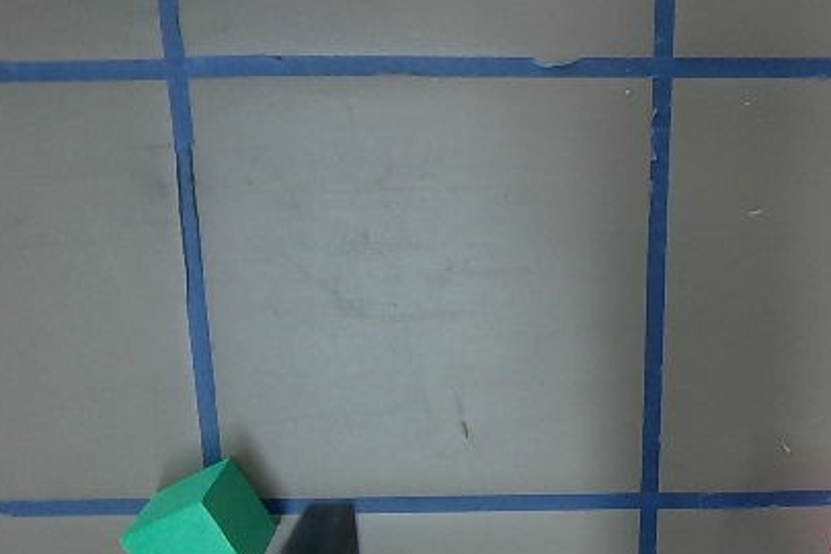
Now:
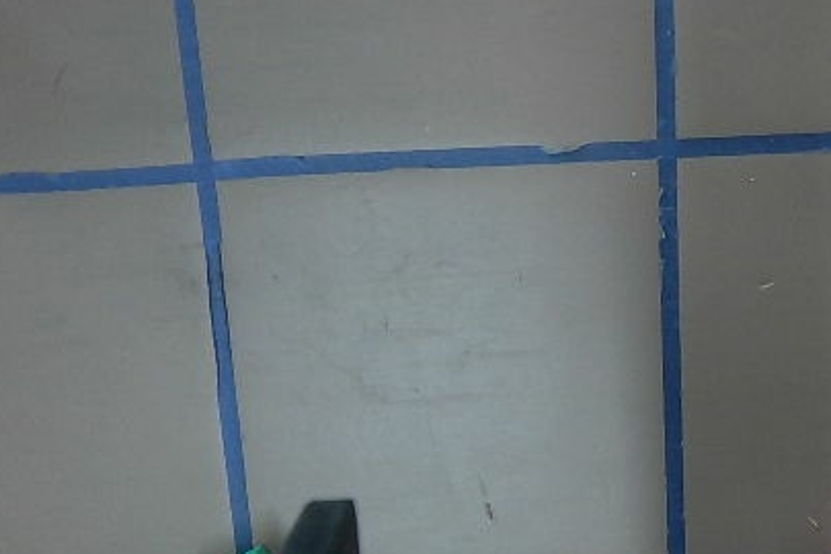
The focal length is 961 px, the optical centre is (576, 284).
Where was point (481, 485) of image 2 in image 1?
[457, 403]
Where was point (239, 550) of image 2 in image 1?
[206, 462]
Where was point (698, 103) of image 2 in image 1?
[697, 22]
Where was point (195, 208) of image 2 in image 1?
[165, 106]
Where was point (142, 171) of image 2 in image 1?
[108, 65]
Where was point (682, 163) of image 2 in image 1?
[677, 83]
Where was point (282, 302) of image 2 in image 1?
[256, 210]
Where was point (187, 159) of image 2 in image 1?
[157, 53]
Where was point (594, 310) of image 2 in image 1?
[579, 231]
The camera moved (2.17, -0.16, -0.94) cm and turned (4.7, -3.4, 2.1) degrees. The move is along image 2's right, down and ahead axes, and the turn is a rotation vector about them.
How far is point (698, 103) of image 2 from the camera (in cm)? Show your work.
Same point in image 1: (697, 22)
Lens distortion: small
With the camera's turn undone = (697, 22) rotated by (-4.7, 3.4, -2.1) degrees = (744, 98)
Parallax in x = 744 − 698 = 46 px
Pixels from centre = 744 − 576 = 168 px
Depth = (focal length × move right − pixels from centre × move ahead) / parallax = (961 × 2.17 − 168 × (-0.94)) / 46 = (2085.37 − (-157.92)) / 46 = 2243.29 / 46 = 48.8 cm
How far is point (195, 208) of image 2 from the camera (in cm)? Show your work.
Same point in image 1: (165, 106)
Lens distortion: small
With the camera's turn undone = (165, 106) rotated by (-4.7, 3.4, -2.1) degrees = (230, 203)
Parallax in x = 230 − 195 = 35 px
Pixels from centre = 230 − 576 = -346 px
Depth = (focal length × move right − pixels from centre × move ahead) / parallax = (961 × 2.17 − (-346) × (-0.94)) / 35 = (2085.37 − 325.24) / 35 = 1760.13 / 35 = 50.3 cm
